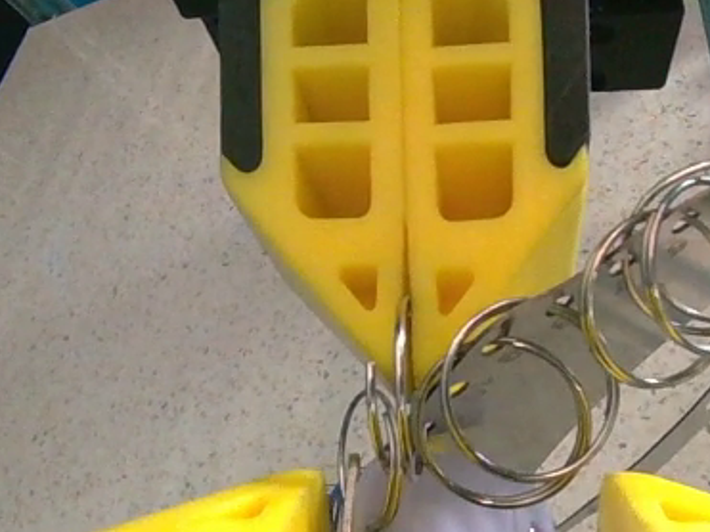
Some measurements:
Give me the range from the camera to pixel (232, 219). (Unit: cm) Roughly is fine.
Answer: I'd say 53cm.
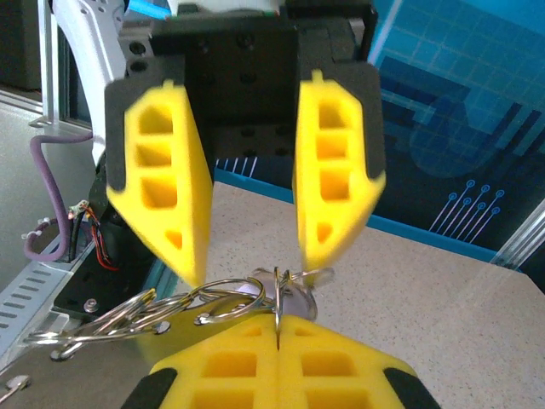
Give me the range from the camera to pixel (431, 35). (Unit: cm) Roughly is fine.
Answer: I'd say 56cm.
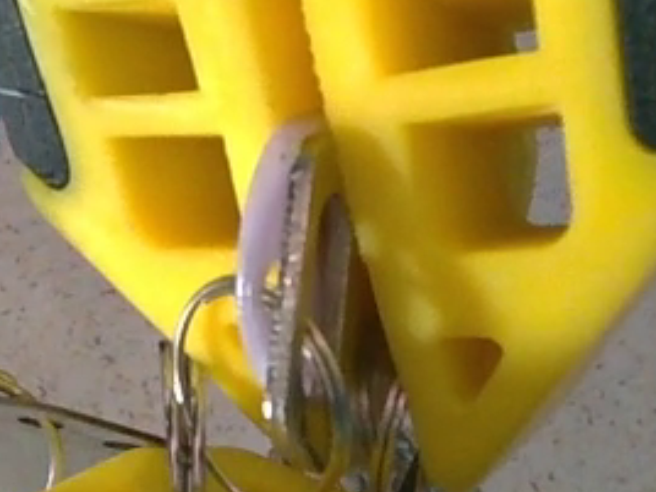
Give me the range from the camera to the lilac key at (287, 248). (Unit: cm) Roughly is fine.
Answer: I'd say 7cm.
